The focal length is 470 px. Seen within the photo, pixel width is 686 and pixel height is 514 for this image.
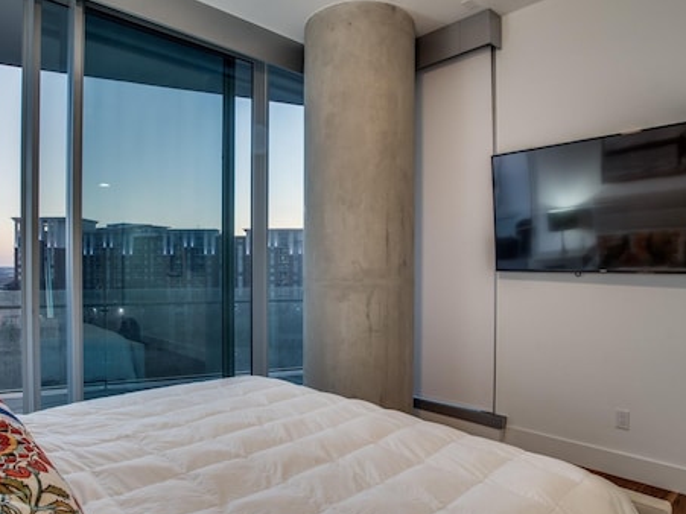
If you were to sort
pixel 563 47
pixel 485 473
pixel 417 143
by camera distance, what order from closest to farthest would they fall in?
pixel 485 473
pixel 563 47
pixel 417 143

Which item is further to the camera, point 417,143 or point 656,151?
point 417,143

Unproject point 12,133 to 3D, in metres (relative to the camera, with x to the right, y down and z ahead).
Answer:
(-1.77, -0.66, 2.44)

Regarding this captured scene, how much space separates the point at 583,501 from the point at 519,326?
2.08 meters

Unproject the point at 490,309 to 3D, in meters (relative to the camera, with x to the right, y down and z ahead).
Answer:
(1.02, 0.37, 3.34)

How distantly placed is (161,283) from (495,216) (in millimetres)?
2273

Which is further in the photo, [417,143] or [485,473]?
[417,143]

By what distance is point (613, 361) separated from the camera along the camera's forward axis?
2.82 m

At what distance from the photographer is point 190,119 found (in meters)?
3.23

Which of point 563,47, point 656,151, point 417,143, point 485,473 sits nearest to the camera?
point 485,473

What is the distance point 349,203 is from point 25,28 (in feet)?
6.77

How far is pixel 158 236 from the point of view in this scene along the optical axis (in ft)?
9.93

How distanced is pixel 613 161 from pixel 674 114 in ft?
1.22

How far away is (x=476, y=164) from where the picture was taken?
3.44 m

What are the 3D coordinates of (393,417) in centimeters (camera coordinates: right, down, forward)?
(19, 61, 176)

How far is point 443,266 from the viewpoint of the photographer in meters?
3.58

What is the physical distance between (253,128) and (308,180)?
2.18 ft

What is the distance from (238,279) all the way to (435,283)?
1.50 meters

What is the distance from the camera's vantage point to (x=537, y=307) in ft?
10.3

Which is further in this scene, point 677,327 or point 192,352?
point 192,352

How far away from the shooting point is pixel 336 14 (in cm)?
319

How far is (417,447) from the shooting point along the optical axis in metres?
1.47

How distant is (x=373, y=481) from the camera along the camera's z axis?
126 centimetres
